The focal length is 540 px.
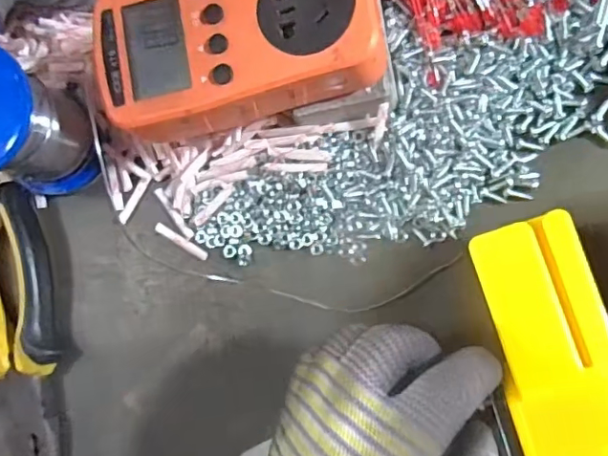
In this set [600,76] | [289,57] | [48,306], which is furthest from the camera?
[48,306]

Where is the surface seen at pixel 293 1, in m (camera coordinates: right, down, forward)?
(-0.004, -0.093, 0.228)

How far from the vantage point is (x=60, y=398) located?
301mm

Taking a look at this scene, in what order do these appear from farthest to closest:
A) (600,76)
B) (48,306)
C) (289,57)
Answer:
(48,306) → (600,76) → (289,57)

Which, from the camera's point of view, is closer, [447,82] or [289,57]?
[289,57]

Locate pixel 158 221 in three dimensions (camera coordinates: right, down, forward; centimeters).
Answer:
(-7.9, -0.3, 30.3)

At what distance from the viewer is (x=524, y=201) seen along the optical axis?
26.1 centimetres

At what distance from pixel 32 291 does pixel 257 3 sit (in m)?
0.190

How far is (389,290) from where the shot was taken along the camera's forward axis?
0.893 feet

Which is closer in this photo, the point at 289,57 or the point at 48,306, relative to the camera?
the point at 289,57

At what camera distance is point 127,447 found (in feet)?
0.957

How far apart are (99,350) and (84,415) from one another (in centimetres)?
3.6

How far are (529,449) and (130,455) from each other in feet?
0.670

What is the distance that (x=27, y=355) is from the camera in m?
0.290

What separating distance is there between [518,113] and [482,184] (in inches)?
1.51

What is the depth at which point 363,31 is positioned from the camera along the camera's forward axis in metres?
0.219

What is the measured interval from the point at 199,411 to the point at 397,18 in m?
0.227

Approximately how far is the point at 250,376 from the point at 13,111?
0.170 meters

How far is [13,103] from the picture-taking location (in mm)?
261

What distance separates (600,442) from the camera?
196 mm

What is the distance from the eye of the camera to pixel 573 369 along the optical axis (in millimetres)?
202

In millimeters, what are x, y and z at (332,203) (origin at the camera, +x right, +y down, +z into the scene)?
(15, -12, 277)
